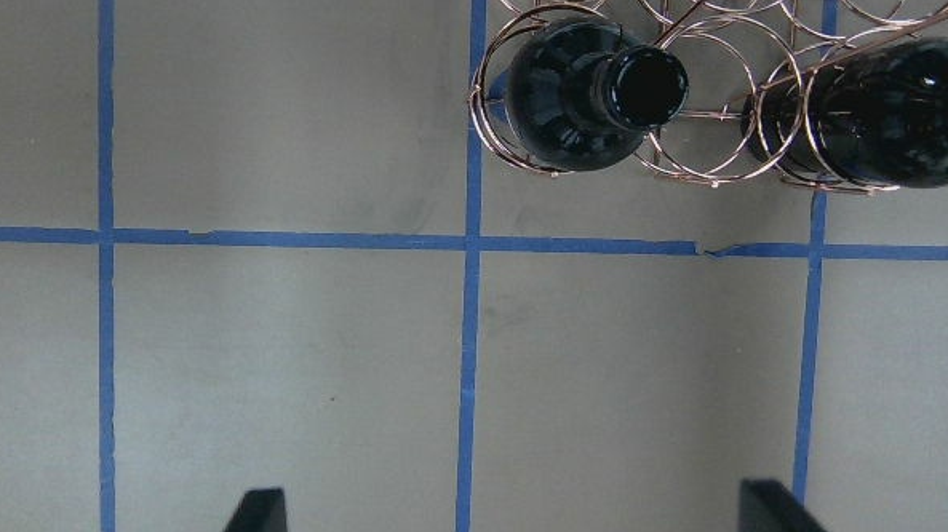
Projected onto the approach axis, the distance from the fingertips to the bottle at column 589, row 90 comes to 12.4 centimeters.
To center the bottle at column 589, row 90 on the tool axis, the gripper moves 3.8 centimeters to the right and 9.8 centimeters up.
